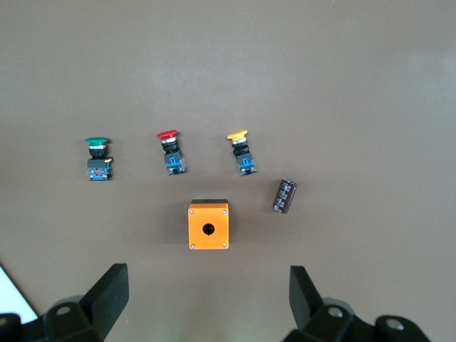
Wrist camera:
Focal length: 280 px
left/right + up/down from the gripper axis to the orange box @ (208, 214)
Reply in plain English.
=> The sideways and vertical offset from the gripper's axis to the orange box @ (208, 214) is 2.4 centimetres to the left and 5.3 centimetres down.
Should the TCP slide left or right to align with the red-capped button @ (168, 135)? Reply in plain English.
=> The red-capped button @ (168, 135)? left.
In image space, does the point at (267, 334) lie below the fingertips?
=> Yes.
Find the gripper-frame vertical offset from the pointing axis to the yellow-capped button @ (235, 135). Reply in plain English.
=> Shift 8.6 centimetres up.
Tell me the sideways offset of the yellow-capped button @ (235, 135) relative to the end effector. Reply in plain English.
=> 2.4 centimetres to the right or so.
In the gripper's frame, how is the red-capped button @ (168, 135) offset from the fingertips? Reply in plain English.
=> You'd move 9.5 centimetres to the left, 8.7 centimetres up and 34.1 centimetres forward.
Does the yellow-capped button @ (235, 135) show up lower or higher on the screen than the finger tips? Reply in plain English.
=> In the picture, the yellow-capped button @ (235, 135) appears higher than the finger tips.
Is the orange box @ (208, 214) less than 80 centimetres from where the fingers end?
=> Yes
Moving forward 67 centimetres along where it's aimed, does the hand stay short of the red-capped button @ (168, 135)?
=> No
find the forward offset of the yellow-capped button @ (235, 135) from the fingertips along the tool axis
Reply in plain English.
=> Estimated 34.3 centimetres.
